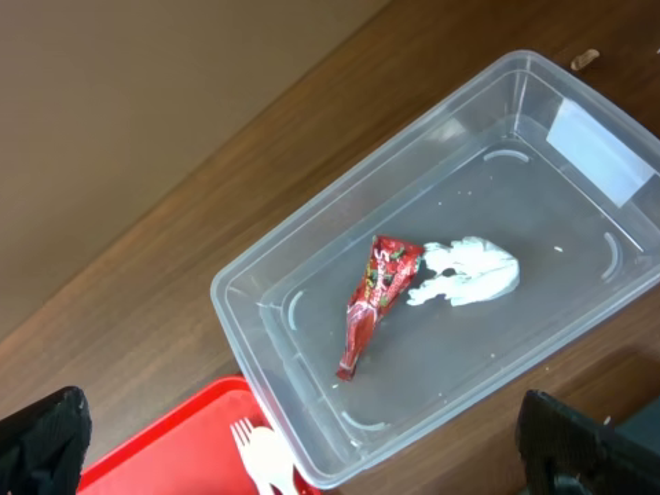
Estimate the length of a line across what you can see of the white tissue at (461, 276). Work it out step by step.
Real size ≈ 5.1 cm
Edge pixels: (455, 241), (466, 302)
Size in pixels = sqrt((466 - 455)^2 + (302 - 241)^2) = 62 px
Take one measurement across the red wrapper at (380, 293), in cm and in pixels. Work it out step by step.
Real size ≈ 13.3 cm
Edge pixels: (347, 379), (401, 241)
Size in pixels = sqrt((401 - 347)^2 + (379 - 241)^2) = 148 px
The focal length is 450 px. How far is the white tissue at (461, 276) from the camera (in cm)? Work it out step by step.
Distance from the camera = focal length * real size / size in pixels = 450 * 5.1 / 62 = 37.0 cm
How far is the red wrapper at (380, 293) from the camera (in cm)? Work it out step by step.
Distance from the camera = focal length * real size / size in pixels = 450 * 13.3 / 148 = 40.4 cm
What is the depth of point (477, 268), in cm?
36.9
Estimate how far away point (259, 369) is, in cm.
34.6
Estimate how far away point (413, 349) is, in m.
0.395
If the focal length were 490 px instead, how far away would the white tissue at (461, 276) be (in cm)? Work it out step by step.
Distance from the camera = focal length * real size / size in pixels = 490 * 5.1 / 62 = 40.3 cm
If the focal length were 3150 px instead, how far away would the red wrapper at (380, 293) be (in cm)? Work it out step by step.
Distance from the camera = focal length * real size / size in pixels = 3150 * 13.3 / 148 = 283.1 cm
